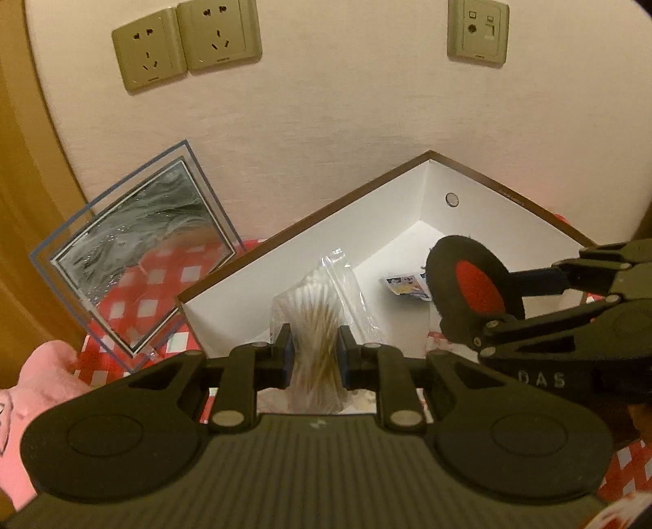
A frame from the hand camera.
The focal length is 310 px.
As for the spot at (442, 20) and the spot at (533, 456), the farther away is the spot at (442, 20).
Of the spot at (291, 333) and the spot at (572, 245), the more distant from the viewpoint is the spot at (572, 245).
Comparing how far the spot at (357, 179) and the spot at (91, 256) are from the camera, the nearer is the spot at (91, 256).
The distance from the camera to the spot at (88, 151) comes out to 31.1 centimeters.
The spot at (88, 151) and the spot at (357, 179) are 38.0 centimeters apart.
